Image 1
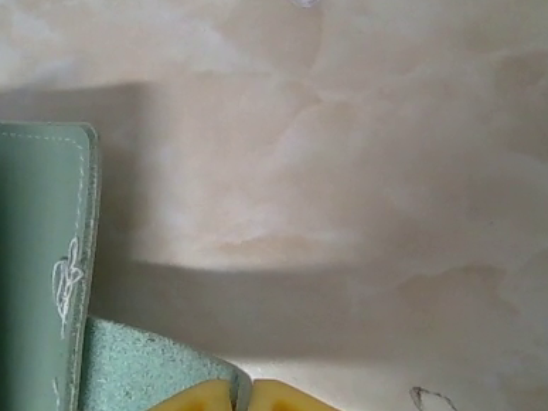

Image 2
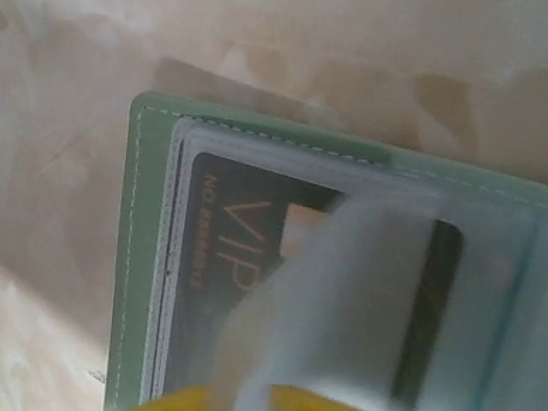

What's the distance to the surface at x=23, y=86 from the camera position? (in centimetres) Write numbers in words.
sixteen centimetres
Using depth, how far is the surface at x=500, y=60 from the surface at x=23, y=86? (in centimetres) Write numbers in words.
thirteen centimetres
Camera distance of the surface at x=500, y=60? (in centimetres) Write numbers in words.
nine centimetres
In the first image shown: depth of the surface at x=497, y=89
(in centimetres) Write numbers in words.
eleven centimetres
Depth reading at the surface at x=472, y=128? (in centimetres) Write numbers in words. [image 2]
ten centimetres
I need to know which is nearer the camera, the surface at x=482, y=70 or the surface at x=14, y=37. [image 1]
the surface at x=482, y=70
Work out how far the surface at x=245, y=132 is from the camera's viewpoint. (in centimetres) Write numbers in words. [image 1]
twelve centimetres
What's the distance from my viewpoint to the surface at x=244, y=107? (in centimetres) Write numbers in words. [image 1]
twelve centimetres
